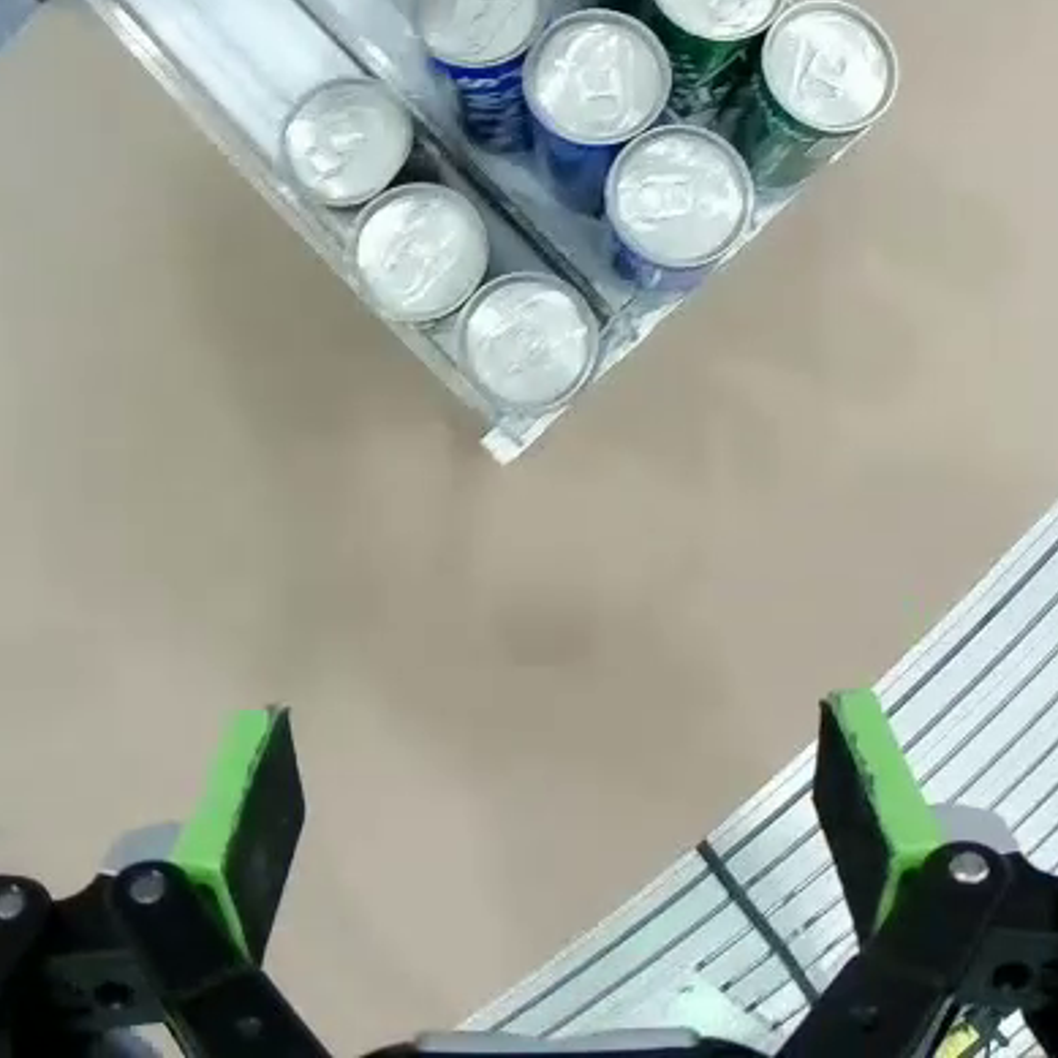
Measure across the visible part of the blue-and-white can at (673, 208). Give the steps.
Real size ≈ 5.2 cm
Edge pixels: (607, 208), (752, 208)
Size in pixels = 752 - 607 = 145 px
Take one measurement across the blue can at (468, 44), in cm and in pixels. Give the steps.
Real size ≈ 3.9 cm
Edge pixels: (421, 40), (527, 51)
Size in pixels = √((527 - 421)² + (51 - 40)²) = 107 px
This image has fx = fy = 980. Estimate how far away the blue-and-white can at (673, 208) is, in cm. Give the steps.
Distance from the camera = focal length × real size / size in pixels = 980 × 5.2 / 145 = 35.1 cm
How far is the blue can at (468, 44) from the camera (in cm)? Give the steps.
Distance from the camera = focal length × real size / size in pixels = 980 × 3.9 / 107 = 35.7 cm
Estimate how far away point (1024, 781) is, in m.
0.625
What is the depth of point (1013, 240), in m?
0.479
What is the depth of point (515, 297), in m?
0.357
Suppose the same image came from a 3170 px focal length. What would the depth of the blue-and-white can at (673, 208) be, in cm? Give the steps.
Distance from the camera = focal length × real size / size in pixels = 3170 × 5.2 / 145 = 113.7 cm
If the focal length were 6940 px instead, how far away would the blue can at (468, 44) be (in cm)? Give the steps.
Distance from the camera = focal length × real size / size in pixels = 6940 × 3.9 / 107 = 253.0 cm
